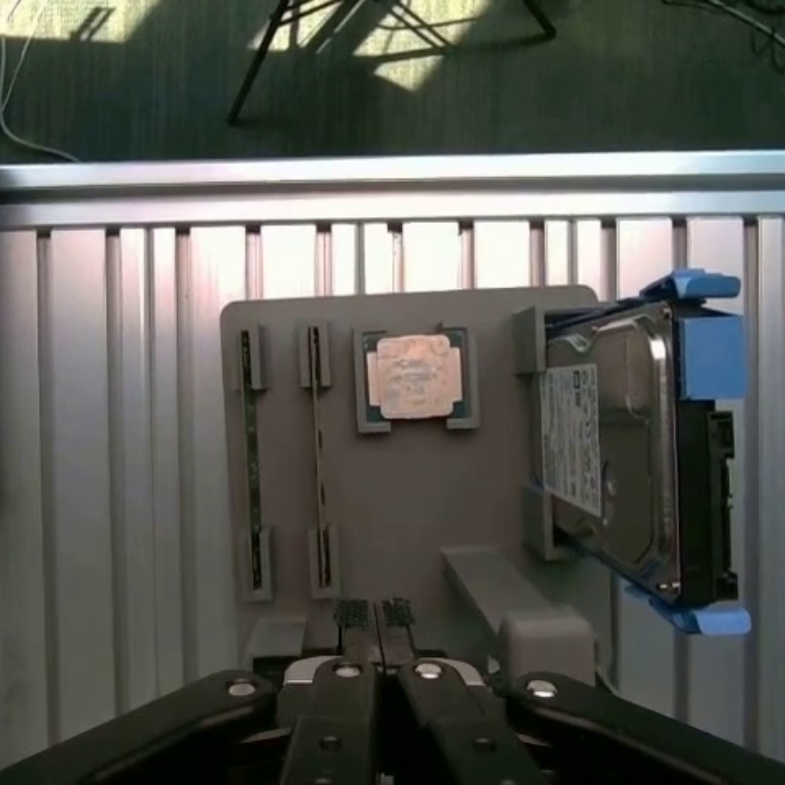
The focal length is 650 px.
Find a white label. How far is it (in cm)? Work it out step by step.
Pixel: (569, 437)
Endpoints: (568, 367), (573, 504)
Apparent span = √((573 − 568)² + (504 − 367)²) = 137 px
True span ≈ 6.2 cm
Depth = focal length × true span ÷ apparent span = 650 × 6.2 ÷ 137 = 29.4 cm
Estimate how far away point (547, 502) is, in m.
0.317
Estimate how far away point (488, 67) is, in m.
1.169
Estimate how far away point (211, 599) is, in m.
0.363
